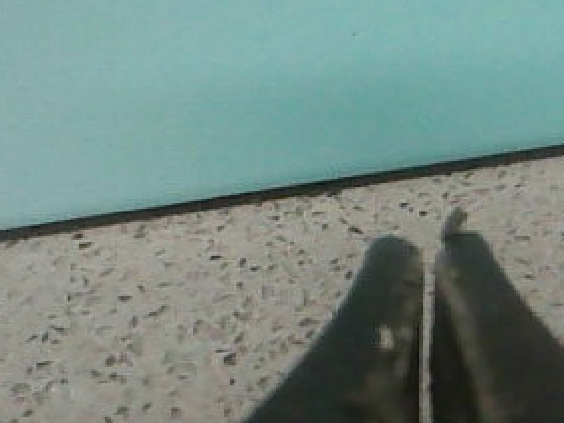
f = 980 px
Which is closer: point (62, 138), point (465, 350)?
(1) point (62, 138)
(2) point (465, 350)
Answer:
2
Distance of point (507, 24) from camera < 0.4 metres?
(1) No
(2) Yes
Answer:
2
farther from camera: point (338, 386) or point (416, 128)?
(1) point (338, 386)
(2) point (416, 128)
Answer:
2
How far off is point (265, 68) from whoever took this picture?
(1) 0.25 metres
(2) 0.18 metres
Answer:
2
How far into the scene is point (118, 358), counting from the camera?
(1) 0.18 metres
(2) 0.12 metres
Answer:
1
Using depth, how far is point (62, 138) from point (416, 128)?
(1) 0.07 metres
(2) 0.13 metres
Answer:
1
